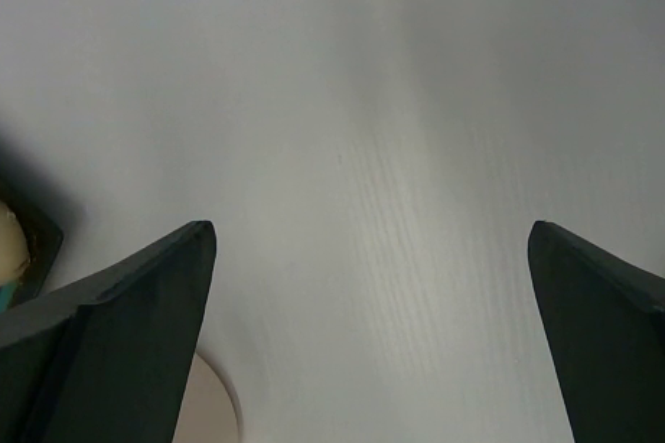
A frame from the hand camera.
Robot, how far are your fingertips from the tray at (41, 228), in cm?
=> I estimate 28.1 cm.
